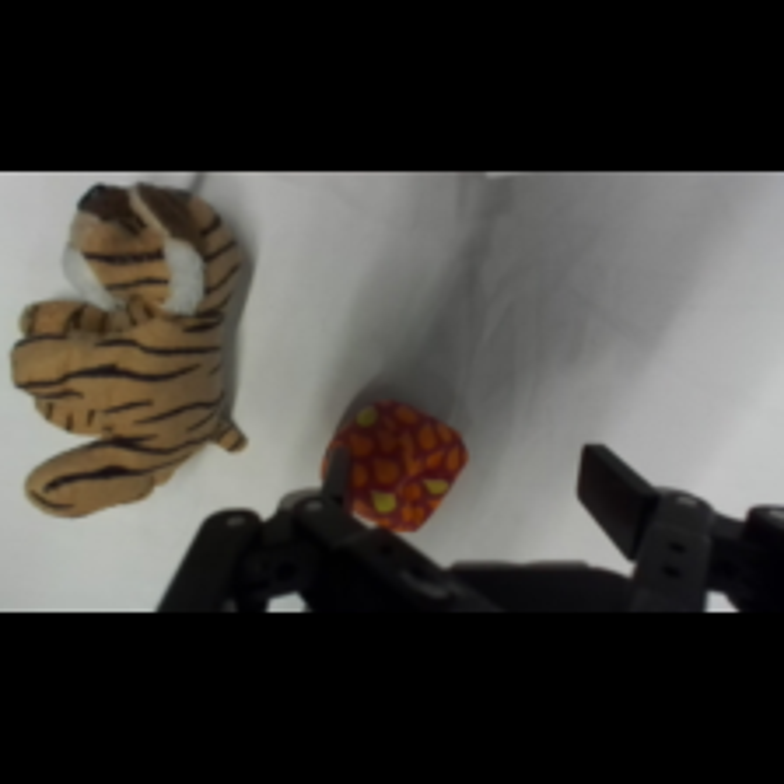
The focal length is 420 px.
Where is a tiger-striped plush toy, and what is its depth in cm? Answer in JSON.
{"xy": [131, 376], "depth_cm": 16.4}
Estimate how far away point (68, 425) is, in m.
0.210
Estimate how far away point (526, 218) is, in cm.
20.7
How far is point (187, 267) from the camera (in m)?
0.161
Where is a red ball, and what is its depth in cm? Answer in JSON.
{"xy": [393, 463], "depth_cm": 18.3}
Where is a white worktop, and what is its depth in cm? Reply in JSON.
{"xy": [579, 299], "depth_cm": 21.9}
